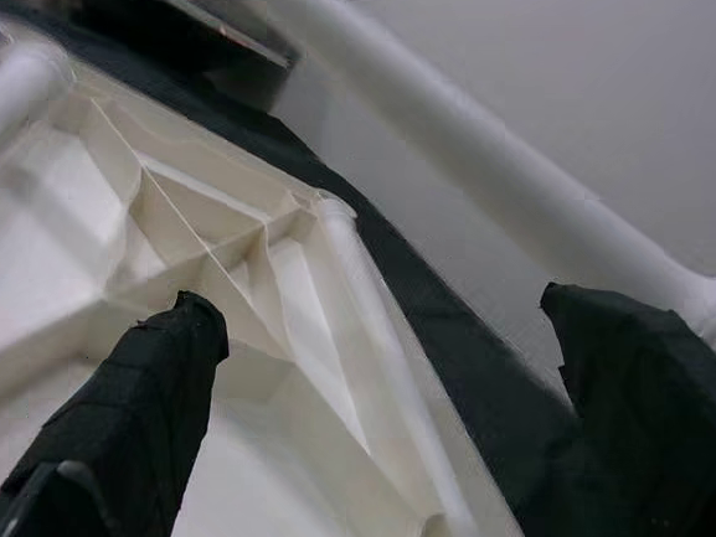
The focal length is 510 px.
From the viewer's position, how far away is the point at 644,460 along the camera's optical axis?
0.072 meters

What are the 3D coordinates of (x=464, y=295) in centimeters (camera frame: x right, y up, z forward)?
(14.3, -3.7, 68.2)

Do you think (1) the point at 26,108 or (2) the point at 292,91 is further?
(2) the point at 292,91

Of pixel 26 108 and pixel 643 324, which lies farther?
pixel 26 108

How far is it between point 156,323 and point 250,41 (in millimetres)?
846

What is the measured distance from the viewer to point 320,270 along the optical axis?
0.392 meters

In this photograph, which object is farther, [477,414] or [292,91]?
[292,91]

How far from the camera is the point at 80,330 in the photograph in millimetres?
189

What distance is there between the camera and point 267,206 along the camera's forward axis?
447 millimetres

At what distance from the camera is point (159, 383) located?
7.3 centimetres

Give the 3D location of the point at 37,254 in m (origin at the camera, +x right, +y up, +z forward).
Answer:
(-0.140, 0.006, 0.216)

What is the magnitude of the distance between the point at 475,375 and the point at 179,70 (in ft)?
2.295

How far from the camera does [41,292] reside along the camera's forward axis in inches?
7.83

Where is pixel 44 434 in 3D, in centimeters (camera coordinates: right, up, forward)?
(-3.8, -2.0, 6.1)

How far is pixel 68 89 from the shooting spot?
328mm

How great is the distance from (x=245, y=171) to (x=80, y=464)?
409mm

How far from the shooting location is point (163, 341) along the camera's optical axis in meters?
0.078

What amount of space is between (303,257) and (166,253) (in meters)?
0.141

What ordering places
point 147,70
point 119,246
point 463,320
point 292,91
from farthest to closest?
point 292,91 → point 147,70 → point 463,320 → point 119,246

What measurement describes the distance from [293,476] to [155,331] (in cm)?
16.4

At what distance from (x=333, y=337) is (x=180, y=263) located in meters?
0.114

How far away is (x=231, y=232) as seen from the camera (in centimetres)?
35.4

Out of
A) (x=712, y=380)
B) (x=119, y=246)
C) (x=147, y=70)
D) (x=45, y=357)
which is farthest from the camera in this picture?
(x=147, y=70)
